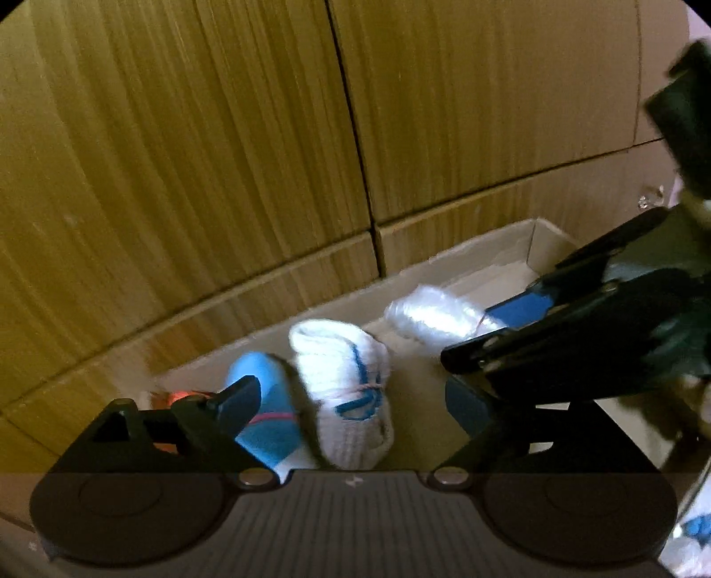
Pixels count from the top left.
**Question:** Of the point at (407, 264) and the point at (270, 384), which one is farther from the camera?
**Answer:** point at (407, 264)

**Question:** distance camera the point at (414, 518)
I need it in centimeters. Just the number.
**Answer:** 4.6

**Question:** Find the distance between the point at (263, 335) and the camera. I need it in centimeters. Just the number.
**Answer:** 20.0

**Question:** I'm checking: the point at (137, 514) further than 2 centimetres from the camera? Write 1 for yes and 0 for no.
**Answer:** 1

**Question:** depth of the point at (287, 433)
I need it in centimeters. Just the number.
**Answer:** 16.0

